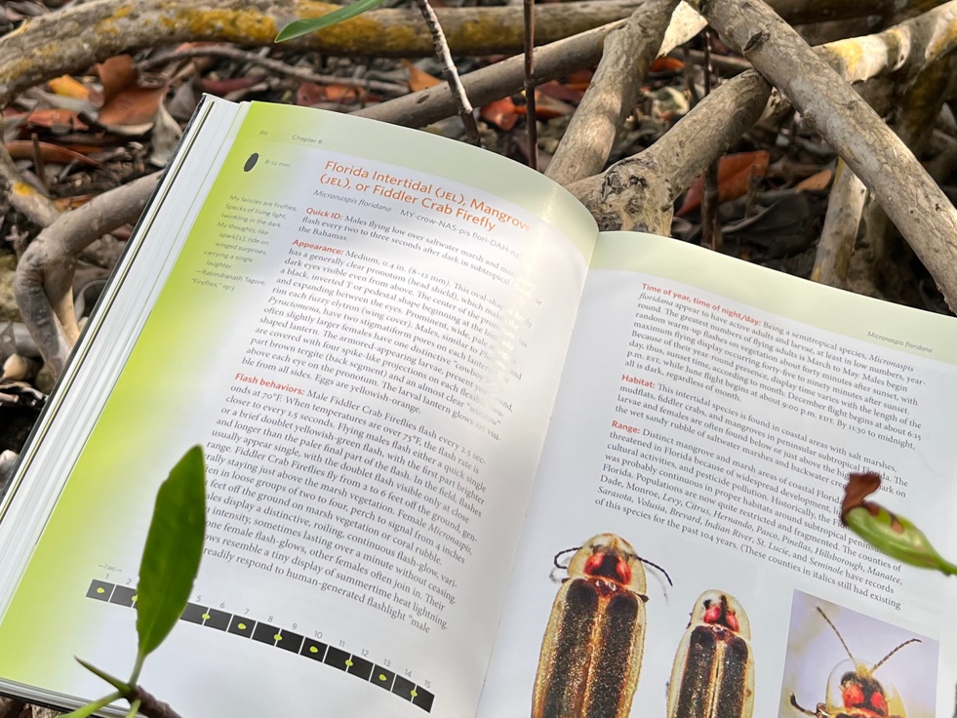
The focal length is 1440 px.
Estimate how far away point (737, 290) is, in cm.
51.4
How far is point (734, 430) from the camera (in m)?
0.476
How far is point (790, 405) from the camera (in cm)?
48.4
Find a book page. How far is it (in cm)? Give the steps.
Pixel: (312, 446)
Edges: (182, 711), (454, 144)
Size in pixels = sqrt((454 - 182)**2 + (711 - 144)**2) = 629 px
Physical size ~ 20.1 cm
Depth = focal length * physical size / size in pixels = 1440 * 20.1 / 629 = 46.0 cm
